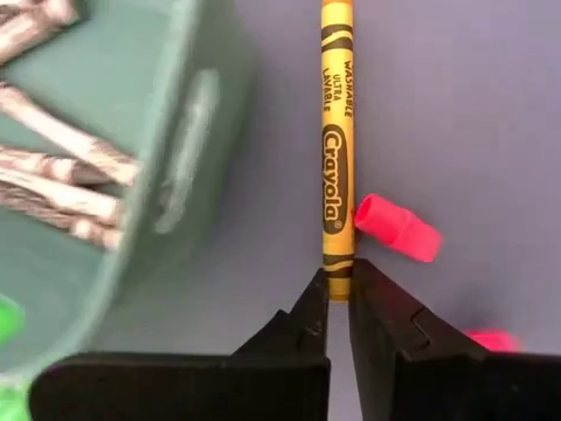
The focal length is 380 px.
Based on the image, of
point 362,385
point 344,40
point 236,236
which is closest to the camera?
point 362,385

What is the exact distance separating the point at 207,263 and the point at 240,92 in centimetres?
5.4

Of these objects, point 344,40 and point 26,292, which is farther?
point 26,292

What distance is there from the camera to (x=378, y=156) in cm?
11.0

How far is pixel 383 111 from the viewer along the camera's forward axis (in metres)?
0.11

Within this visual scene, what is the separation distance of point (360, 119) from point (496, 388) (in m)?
0.09

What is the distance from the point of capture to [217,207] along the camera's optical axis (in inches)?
4.73

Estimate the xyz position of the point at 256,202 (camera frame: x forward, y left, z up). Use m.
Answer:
(0.118, 0.007, 0.002)

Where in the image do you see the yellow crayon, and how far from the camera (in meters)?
(337, 140), 0.099 meters

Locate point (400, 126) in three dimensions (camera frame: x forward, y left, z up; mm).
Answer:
(109, -35, 24)

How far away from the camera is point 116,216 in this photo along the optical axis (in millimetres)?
117

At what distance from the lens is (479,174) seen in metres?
0.10

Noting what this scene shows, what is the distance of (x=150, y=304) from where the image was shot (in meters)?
0.13

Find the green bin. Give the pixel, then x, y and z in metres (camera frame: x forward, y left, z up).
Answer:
(63, 176), at (0.121, 0.069, 0.011)

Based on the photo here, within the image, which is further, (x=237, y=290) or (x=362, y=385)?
(x=237, y=290)

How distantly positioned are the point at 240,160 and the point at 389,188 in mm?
46

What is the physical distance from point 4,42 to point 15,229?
2.42 inches

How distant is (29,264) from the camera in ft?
0.43

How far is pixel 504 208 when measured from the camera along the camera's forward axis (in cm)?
10.4
